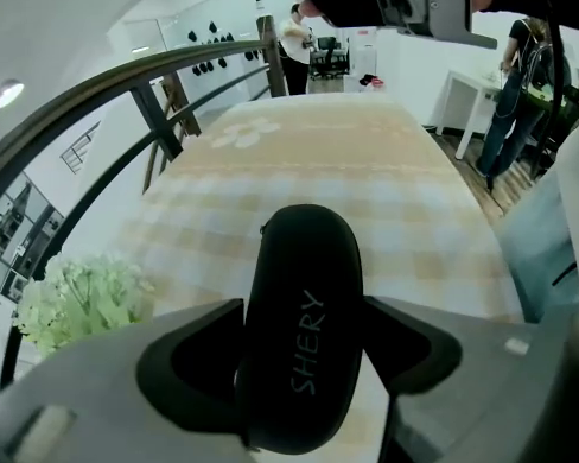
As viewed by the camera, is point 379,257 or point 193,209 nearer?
point 379,257

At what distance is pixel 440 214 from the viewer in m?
0.177

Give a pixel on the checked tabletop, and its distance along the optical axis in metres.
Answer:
(320, 159), 0.278 metres

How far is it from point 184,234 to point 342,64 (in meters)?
4.769

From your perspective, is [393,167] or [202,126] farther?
[202,126]

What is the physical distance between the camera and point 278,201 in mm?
237

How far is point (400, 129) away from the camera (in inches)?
12.05

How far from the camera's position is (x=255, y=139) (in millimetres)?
364

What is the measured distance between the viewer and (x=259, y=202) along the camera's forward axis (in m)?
0.242

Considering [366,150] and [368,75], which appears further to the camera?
[368,75]

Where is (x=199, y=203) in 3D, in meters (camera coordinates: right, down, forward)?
(-0.141, -0.042, 0.264)

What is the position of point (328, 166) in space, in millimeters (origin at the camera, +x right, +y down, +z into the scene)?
(60, -101, 263)

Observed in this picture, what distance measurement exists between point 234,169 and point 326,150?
171 mm

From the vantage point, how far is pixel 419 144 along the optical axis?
10.50 inches

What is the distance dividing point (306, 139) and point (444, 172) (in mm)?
257

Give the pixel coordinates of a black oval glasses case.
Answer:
(304,303)

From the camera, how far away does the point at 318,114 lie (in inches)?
15.88

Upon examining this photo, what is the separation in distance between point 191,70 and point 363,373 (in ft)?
15.746

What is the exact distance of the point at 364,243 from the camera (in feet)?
0.585
